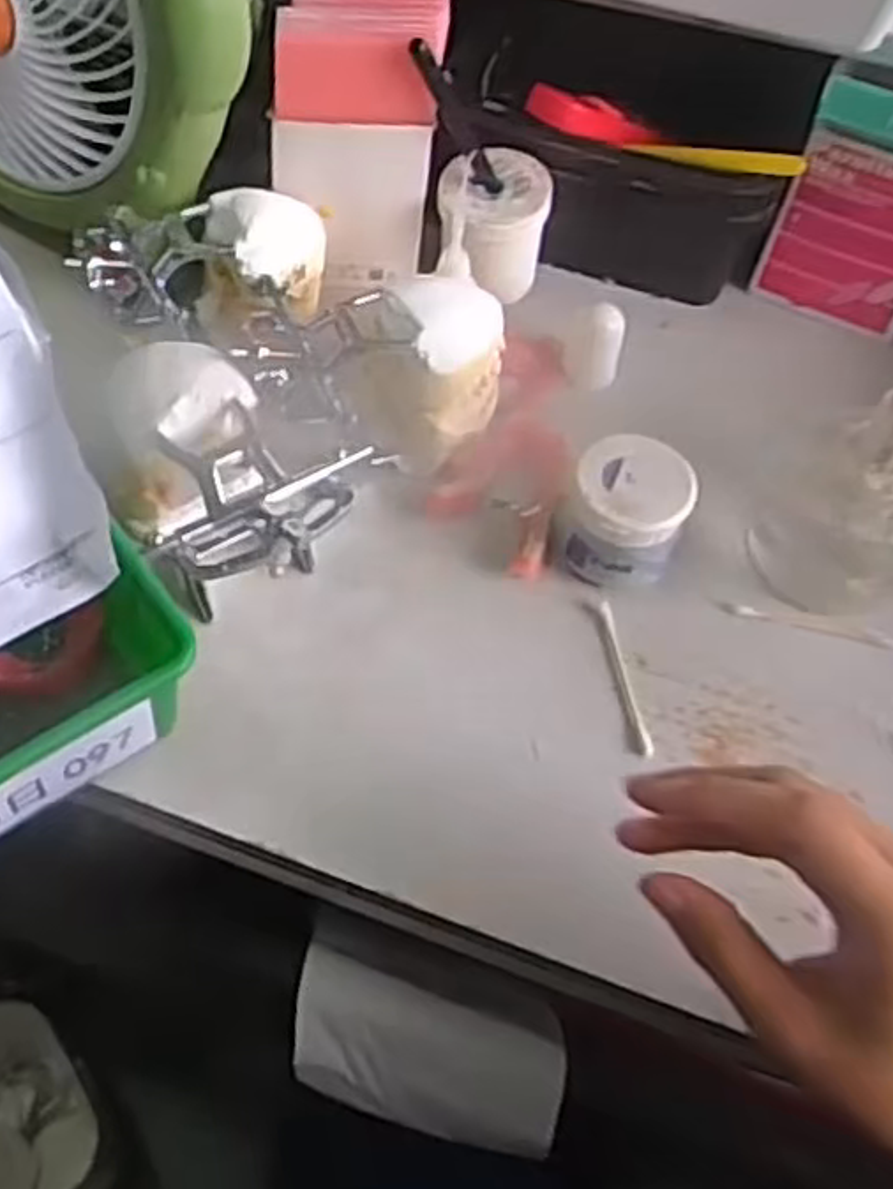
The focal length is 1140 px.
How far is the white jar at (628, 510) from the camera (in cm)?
51.2
